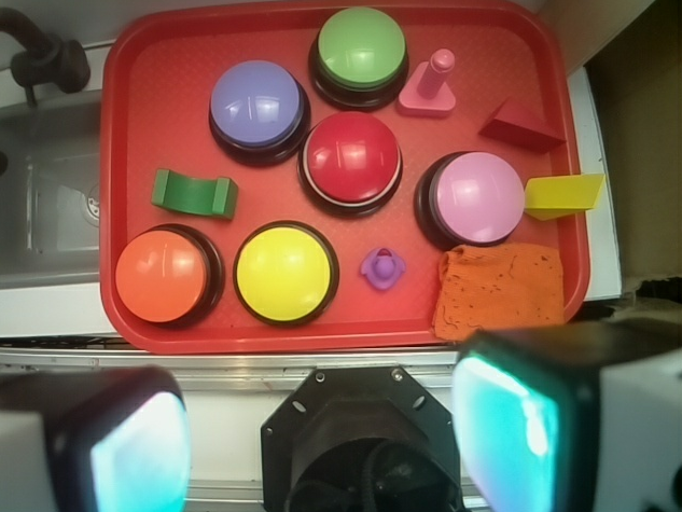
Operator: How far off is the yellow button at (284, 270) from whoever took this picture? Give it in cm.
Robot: 26.4 cm.
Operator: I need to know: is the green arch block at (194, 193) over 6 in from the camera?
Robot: Yep.
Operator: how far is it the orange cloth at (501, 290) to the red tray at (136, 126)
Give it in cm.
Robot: 33.6 cm.
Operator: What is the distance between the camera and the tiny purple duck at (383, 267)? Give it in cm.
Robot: 28.0 cm.
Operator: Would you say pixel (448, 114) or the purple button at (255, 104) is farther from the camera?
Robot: Pixel (448, 114).
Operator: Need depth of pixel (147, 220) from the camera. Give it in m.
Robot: 0.292 m.
